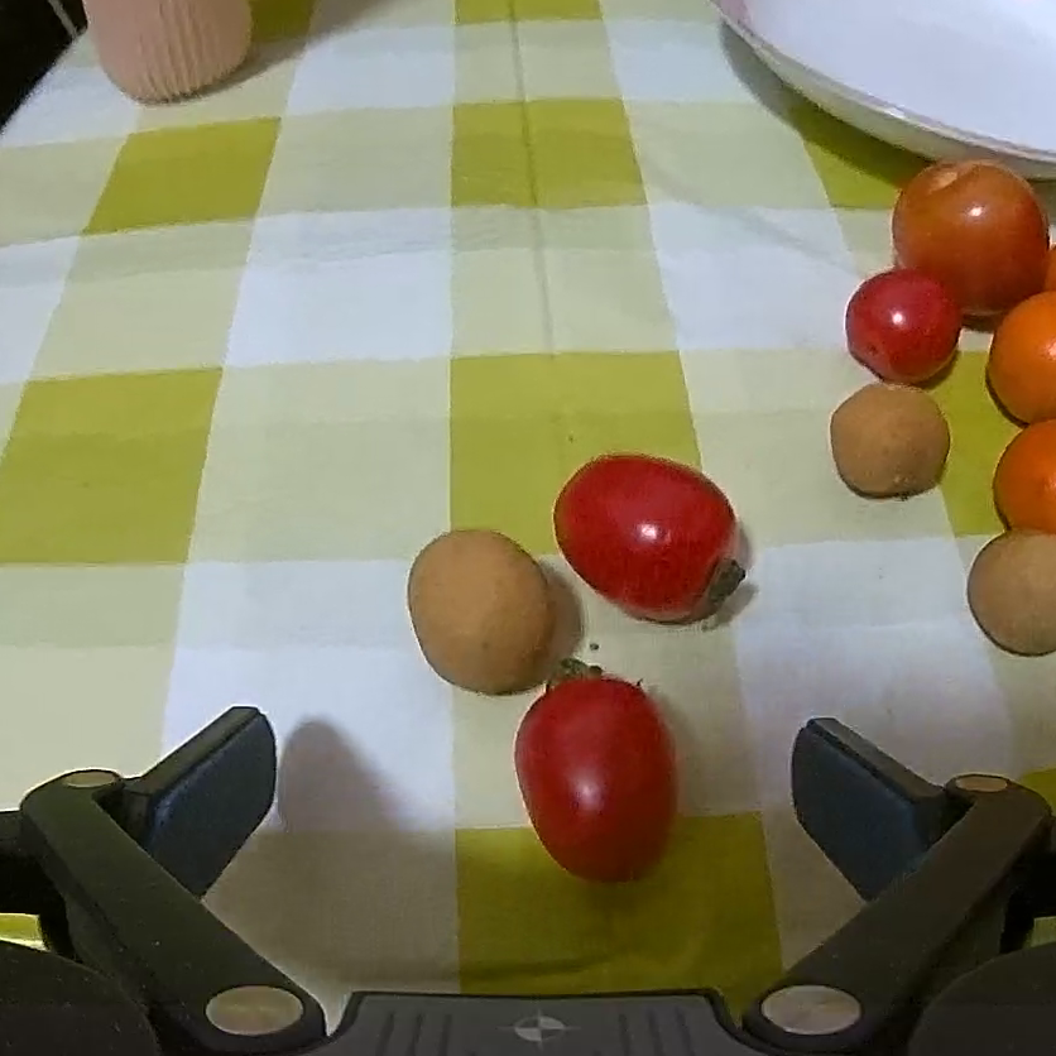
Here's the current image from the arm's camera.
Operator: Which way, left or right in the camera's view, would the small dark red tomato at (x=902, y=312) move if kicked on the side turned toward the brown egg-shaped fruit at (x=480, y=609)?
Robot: right
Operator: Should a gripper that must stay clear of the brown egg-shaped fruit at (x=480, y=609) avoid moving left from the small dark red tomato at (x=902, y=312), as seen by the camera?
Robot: yes
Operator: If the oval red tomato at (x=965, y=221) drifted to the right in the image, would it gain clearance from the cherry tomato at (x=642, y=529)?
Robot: yes
